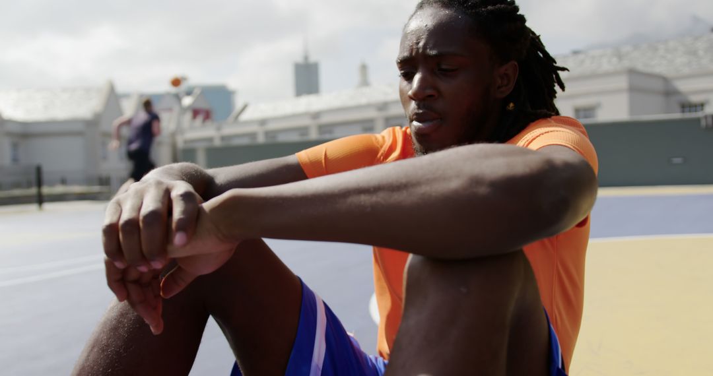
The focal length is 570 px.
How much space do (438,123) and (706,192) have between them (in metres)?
13.9

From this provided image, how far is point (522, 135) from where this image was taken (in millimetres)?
1450

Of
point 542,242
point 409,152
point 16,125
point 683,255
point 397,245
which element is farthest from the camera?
point 16,125

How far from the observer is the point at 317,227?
104cm

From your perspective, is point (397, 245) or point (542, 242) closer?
point (397, 245)

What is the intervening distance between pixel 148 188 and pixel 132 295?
25cm

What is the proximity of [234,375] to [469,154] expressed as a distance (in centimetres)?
99

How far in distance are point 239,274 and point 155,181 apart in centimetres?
37

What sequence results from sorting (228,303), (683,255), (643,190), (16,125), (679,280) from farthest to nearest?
(16,125) → (643,190) → (683,255) → (679,280) → (228,303)

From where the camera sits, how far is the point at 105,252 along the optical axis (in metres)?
1.17

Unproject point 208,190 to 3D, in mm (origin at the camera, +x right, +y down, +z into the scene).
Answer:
(-439, 7, 1705)

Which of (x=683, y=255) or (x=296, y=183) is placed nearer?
(x=296, y=183)

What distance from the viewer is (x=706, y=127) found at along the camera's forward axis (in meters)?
15.7

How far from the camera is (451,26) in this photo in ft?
4.90

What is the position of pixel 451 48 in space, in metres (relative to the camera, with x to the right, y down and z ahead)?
(0.24, -0.36, 1.48)

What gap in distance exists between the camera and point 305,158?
1.79 meters

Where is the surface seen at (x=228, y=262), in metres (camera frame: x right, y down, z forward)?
(-0.32, 0.19, 1.45)

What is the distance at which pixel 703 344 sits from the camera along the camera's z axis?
260 centimetres

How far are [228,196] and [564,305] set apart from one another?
807 millimetres

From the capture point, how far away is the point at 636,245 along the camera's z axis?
5.73 metres

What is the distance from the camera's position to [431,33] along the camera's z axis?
1500 mm

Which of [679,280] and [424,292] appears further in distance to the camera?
[679,280]

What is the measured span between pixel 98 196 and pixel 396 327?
1980cm
